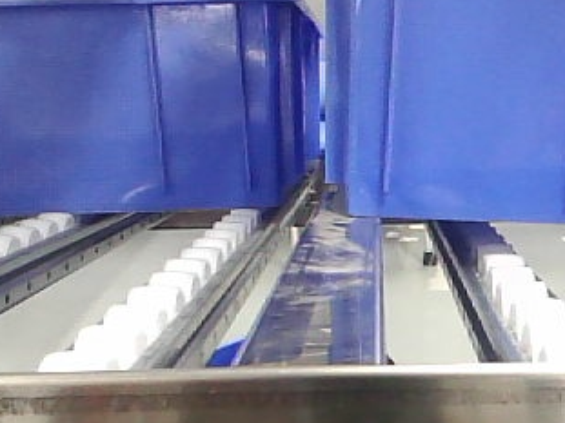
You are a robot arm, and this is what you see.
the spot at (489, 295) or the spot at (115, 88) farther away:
spot at (115, 88)
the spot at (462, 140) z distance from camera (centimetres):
48
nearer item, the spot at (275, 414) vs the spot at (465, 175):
spot at (275, 414)
